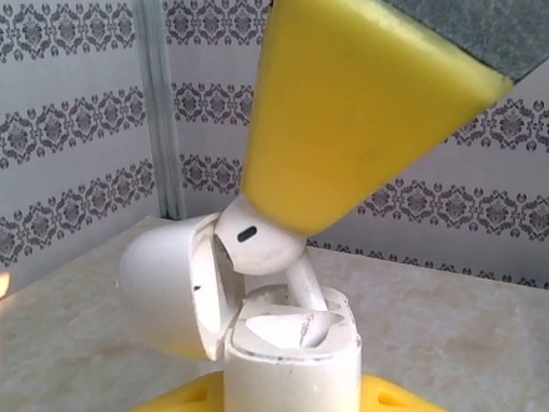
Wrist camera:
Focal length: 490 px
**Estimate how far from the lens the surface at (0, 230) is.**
0.681 m

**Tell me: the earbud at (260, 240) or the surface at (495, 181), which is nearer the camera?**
the earbud at (260, 240)

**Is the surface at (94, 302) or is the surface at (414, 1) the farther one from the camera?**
the surface at (94, 302)

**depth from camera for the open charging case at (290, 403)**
0.072 m

